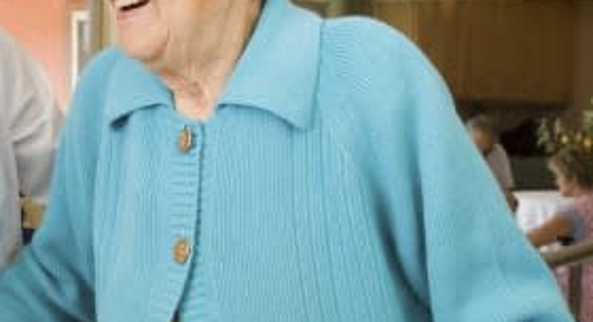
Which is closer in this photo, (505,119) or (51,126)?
(51,126)

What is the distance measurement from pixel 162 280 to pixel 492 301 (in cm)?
24

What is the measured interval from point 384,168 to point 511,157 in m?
8.50

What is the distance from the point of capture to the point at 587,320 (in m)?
5.57

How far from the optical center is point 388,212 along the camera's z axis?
89 cm

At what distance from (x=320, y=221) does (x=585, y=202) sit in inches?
189

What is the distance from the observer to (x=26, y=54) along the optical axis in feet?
4.20

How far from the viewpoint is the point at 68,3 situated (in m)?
6.49

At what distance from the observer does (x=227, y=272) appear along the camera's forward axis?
90 cm

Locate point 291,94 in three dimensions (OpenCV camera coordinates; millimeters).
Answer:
(-4, -48, 888)

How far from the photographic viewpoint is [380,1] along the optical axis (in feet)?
30.6

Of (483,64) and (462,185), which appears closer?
(462,185)

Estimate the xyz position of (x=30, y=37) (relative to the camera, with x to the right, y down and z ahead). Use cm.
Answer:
(-143, -67, 650)

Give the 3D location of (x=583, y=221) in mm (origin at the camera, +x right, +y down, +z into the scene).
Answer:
(1247, 265, 5434)

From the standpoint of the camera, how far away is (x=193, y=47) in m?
0.92

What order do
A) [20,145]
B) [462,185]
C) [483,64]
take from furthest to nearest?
[483,64], [20,145], [462,185]

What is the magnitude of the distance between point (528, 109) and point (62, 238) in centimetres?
981

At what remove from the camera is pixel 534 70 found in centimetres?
1038

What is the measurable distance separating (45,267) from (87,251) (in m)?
0.04

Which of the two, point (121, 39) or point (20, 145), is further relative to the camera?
point (20, 145)

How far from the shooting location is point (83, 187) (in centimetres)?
105

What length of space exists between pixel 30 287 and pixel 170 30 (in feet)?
1.03

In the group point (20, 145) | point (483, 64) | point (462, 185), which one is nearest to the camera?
point (462, 185)
